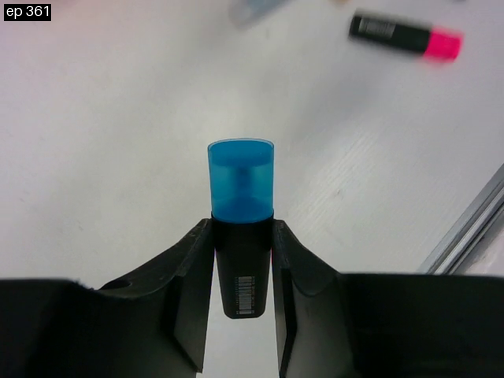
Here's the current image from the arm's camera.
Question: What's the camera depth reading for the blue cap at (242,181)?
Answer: About 4.5 inches

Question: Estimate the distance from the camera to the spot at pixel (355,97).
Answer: About 11.8 inches

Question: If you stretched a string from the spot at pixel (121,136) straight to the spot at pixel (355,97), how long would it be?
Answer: About 8.9 inches

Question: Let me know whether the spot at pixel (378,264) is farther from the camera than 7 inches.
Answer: Yes

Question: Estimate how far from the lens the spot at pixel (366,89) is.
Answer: About 11.8 inches

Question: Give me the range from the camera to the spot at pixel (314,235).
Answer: About 12.0 inches

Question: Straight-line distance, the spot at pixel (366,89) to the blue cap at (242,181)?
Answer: About 9.4 inches

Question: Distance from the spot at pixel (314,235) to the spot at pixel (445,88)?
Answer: About 7.8 inches

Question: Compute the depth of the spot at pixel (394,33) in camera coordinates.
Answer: About 11.2 inches

